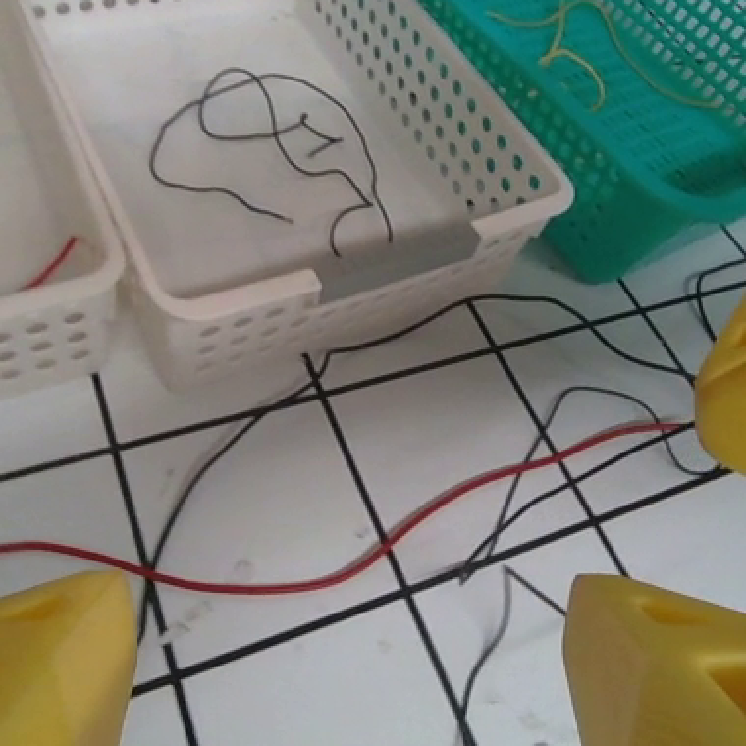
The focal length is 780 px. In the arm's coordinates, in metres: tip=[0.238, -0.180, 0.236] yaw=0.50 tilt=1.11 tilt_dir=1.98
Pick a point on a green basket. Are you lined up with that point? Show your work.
Green basket: pixel (637, 216)
Where the gripper would land, going straight down: below the image
Gap right in the image ~ 0.170 m
Gap up in the image ~ 0.239 m
Image right, in the arm's axes = (cos(yaw), sin(yaw)) = (cos(0.50), sin(0.50)) = (0.878, 0.479)
Image up, in the arm's axes = (-sin(yaw), cos(yaw)) = (-0.479, 0.878)
Move = gap right * image right + gap up * image up = 0.170 * (0.878, 0.479) + 0.239 * (-0.479, 0.878) = (0.035, 0.291) m
Goal = tip + move = (0.238, -0.180) + (0.035, 0.291) = (0.273, 0.111) m
Distance to move = sqrt(0.035**2 + 0.291**2) = 0.293 m
Lined up (within 0.02 m)? 0.293 >= 0.02, so no
